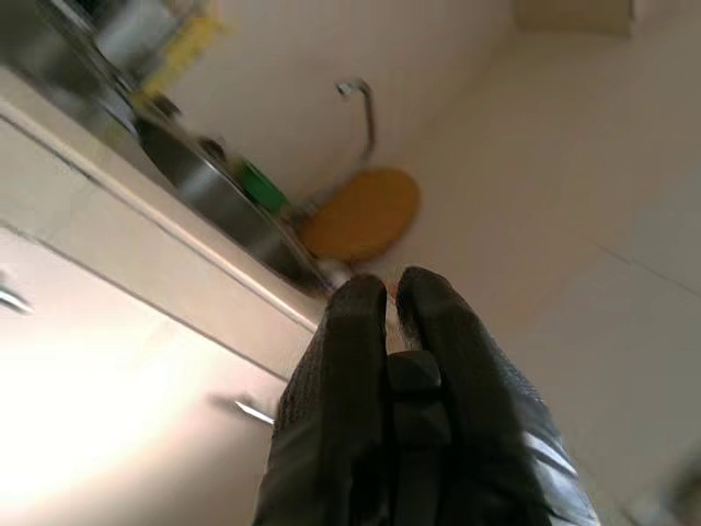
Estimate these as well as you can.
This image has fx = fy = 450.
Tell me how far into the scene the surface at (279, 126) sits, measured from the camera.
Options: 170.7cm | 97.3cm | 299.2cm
97.3cm
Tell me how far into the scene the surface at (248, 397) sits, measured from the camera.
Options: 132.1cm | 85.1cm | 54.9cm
54.9cm
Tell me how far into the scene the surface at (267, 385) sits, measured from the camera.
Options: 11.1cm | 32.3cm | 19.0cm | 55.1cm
55.1cm
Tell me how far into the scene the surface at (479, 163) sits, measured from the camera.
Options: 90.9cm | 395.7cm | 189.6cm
90.9cm
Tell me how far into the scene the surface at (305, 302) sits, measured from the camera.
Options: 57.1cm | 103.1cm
57.1cm
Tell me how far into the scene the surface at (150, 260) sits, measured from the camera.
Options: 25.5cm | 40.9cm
40.9cm
